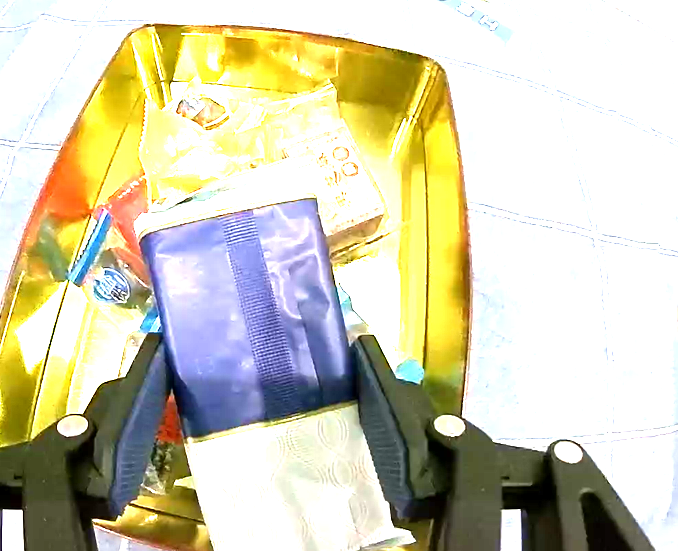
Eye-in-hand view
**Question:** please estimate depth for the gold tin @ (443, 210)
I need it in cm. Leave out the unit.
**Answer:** 19.2

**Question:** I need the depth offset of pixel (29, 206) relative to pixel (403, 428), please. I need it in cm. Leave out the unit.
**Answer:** 10.5

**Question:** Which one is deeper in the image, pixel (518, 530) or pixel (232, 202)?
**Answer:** pixel (518, 530)

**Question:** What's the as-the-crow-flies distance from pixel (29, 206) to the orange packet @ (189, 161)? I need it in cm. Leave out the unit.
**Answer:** 11.2

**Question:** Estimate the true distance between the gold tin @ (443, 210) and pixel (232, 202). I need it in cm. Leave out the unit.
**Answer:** 11.3

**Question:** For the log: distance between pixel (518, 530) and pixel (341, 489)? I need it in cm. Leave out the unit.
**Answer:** 14.0

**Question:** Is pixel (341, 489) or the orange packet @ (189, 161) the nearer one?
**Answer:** pixel (341, 489)

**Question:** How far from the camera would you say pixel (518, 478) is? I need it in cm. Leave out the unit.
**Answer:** 7.3

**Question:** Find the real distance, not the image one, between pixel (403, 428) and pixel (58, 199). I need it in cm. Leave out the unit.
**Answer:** 16.4

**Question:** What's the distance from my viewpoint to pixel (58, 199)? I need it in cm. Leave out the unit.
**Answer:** 15.2

